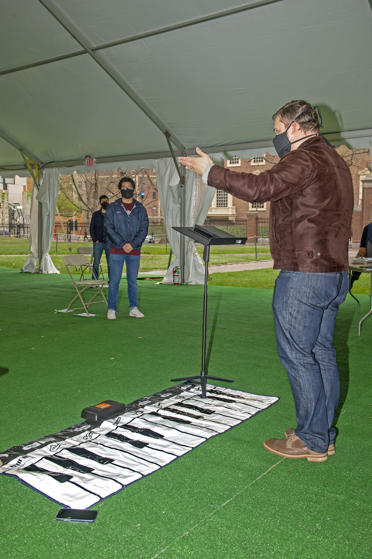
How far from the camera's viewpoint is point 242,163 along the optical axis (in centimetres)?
3334

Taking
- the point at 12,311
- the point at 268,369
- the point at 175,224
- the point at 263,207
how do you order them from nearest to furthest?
the point at 268,369, the point at 12,311, the point at 175,224, the point at 263,207

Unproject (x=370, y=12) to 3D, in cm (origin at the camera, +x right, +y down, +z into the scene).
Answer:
(232, -336, 574)

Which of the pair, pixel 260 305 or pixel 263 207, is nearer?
pixel 260 305

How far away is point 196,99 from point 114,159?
363cm

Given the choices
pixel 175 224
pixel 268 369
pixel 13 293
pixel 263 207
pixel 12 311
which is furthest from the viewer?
pixel 263 207

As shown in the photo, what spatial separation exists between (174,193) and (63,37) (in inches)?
159

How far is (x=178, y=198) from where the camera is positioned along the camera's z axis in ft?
34.3

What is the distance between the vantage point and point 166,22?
257 inches

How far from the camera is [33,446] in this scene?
2.57 meters

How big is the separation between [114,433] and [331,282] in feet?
5.23

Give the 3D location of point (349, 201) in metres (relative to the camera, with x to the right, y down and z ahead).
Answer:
(0.83, -0.40, 2.31)

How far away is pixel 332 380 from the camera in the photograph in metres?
2.42

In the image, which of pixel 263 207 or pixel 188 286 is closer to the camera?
pixel 188 286

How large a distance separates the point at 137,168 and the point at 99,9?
17.2 ft

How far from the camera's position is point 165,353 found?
466 centimetres

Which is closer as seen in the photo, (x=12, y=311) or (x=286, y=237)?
(x=286, y=237)

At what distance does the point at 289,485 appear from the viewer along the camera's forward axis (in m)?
2.21

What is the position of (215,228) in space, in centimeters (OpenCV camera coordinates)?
(22, -38, 334)

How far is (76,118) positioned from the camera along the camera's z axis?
31.7ft

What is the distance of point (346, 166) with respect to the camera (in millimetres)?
2297

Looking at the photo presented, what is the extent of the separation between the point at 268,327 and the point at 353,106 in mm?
4139

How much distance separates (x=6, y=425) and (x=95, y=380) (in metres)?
1.00
